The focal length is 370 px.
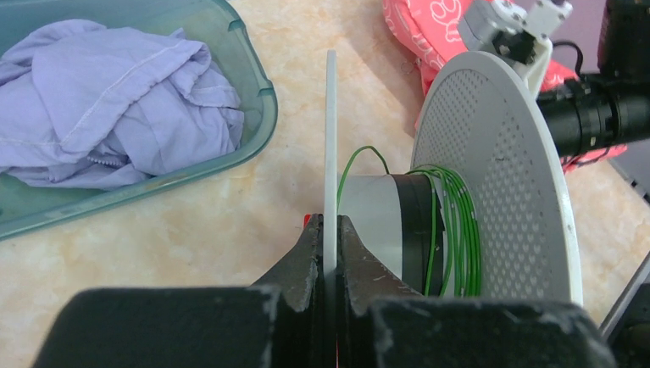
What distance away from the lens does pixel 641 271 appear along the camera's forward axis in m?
0.56

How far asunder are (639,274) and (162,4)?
78.3cm

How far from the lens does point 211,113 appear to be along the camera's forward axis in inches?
16.87

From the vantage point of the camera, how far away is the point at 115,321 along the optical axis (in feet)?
0.11

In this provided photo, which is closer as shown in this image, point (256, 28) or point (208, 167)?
point (208, 167)

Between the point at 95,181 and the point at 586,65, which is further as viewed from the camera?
the point at 586,65

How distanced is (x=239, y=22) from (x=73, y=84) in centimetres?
19.1

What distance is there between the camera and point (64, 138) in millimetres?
349

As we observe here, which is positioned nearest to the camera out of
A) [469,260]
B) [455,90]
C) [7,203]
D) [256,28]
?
[469,260]

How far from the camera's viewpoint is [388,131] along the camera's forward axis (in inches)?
21.09

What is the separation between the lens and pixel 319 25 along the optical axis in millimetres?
576

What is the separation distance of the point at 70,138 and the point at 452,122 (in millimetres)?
353

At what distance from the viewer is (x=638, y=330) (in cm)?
47.6

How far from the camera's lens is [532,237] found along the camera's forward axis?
109 mm

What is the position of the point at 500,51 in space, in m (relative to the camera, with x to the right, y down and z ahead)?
(0.111, -0.084, 0.226)

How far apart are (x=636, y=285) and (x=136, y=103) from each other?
0.73m

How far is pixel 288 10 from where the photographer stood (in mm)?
571

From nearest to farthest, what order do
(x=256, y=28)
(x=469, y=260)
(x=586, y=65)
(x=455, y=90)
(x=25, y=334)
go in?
(x=469, y=260) → (x=455, y=90) → (x=25, y=334) → (x=256, y=28) → (x=586, y=65)

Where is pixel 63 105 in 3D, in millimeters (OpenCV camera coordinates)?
(-248, -74, 346)

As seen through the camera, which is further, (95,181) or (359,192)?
(95,181)

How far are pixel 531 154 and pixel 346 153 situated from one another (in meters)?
0.40

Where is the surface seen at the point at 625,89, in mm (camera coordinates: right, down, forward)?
(211, -66, 249)

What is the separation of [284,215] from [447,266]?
320 millimetres
